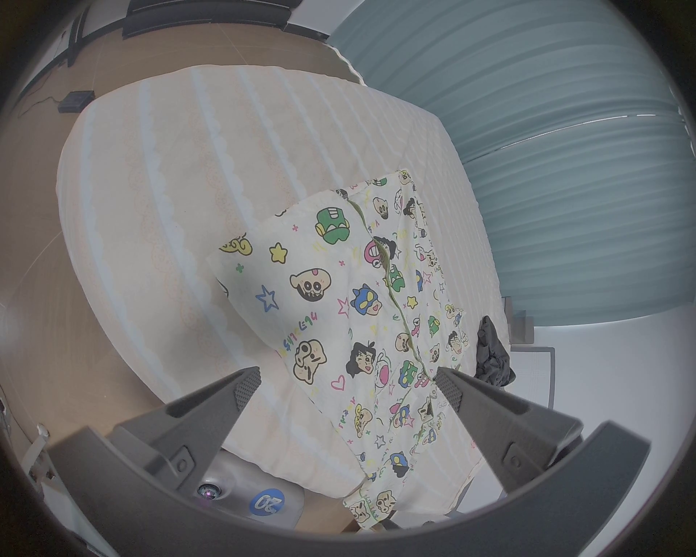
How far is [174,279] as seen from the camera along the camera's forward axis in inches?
5.14

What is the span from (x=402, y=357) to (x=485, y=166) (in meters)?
1.479

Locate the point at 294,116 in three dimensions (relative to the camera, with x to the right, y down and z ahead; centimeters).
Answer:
(-8.4, -25.5, 23.4)

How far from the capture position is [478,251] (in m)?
0.819

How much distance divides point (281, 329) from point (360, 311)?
0.106 meters

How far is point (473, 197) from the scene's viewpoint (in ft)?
3.171

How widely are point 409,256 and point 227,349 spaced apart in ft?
1.114

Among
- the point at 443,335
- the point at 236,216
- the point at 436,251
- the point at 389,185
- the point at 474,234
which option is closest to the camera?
the point at 236,216

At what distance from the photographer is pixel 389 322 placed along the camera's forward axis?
297 millimetres

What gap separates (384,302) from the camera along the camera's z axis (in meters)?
0.291

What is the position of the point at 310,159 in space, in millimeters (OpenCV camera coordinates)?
(-54, -174, 246)

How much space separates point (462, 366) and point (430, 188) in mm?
572

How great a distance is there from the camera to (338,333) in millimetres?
217

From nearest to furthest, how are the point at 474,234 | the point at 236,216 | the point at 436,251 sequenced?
the point at 236,216 → the point at 436,251 → the point at 474,234

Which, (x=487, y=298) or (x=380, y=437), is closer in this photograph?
(x=380, y=437)

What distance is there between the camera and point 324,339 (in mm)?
212

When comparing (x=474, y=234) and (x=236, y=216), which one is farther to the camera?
(x=474, y=234)

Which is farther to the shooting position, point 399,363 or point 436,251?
point 436,251

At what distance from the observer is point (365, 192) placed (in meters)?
0.300

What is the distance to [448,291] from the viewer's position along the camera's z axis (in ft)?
1.594

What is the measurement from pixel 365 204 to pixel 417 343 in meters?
0.277

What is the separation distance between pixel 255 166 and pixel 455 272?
1.923ft

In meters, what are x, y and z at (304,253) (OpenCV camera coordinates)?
(-0.048, -0.028, 0.206)
